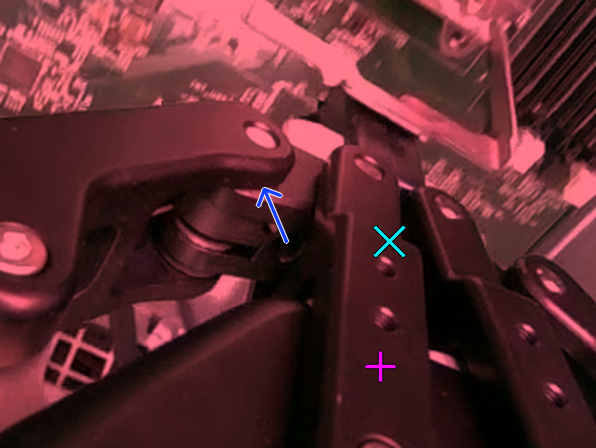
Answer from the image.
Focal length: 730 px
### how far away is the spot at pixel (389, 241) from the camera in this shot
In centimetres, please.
From where the picture was taken, the spot at pixel (389, 241) is about 10.1 centimetres away.

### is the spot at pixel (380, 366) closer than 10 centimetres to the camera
yes

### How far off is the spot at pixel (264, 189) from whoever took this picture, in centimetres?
From where the picture was taken, the spot at pixel (264, 189) is about 11.5 centimetres away.

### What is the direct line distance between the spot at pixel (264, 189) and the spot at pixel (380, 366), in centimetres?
The straight-line distance between the spot at pixel (264, 189) and the spot at pixel (380, 366) is 4.6 centimetres.

